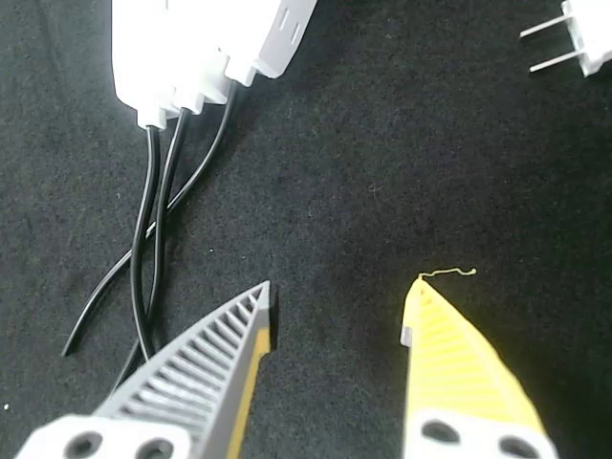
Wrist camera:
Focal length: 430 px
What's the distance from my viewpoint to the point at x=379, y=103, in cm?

16.4 centimetres

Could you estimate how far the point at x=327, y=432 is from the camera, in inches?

5.9 inches

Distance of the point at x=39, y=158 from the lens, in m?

0.210 metres

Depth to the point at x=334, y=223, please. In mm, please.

161 millimetres

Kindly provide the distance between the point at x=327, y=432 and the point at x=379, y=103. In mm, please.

120 millimetres

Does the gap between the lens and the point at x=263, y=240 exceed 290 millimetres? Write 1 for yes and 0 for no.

0

